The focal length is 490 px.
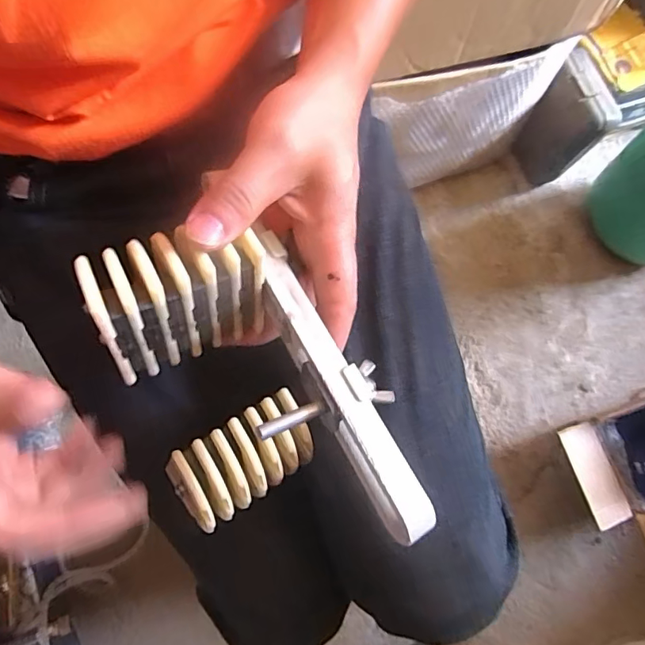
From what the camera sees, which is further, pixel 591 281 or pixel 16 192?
pixel 591 281

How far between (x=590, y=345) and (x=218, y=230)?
37.15 inches

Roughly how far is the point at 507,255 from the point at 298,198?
0.87 meters

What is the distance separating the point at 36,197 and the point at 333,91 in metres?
0.22

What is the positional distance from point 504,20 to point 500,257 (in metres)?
0.46

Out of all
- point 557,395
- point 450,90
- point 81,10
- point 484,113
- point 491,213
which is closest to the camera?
point 81,10

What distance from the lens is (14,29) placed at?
0.22 m

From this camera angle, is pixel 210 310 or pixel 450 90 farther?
pixel 450 90

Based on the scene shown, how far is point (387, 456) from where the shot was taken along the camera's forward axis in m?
0.20

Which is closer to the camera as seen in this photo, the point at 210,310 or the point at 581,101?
the point at 210,310

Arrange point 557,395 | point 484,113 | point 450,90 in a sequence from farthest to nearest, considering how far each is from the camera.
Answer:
point 557,395
point 484,113
point 450,90

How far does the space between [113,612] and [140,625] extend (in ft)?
0.17

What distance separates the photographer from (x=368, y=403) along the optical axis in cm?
21.5

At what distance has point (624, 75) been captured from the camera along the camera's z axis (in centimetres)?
93.5

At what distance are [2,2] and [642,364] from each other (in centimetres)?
107.6

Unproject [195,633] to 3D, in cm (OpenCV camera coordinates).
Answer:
(-21.6, 52.8, 82.5)

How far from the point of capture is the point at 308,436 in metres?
0.30

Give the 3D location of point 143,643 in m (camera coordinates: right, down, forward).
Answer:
(-0.300, 0.539, 0.815)

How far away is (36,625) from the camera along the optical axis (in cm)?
64.8

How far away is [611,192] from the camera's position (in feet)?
2.99

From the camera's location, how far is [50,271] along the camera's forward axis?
1.132 ft

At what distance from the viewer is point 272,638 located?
13.06 inches

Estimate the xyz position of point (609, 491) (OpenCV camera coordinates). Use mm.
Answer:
(419, 247, 708)
